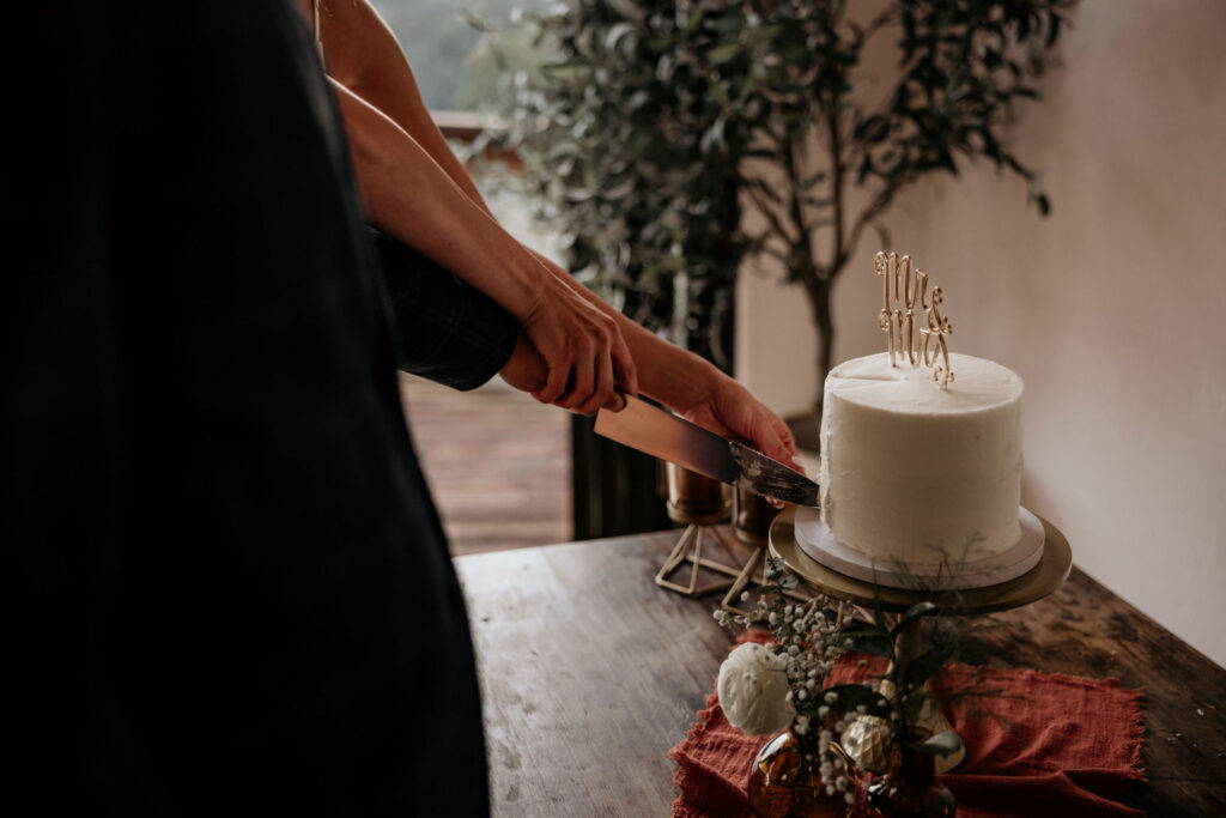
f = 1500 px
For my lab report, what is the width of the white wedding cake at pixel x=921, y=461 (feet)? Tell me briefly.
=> Approximately 0.7 ft.
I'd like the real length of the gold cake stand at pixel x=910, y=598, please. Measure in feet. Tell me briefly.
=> Looks like 0.8 ft.
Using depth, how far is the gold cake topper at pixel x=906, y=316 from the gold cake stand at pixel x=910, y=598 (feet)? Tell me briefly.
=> Estimated: 0.9 ft.
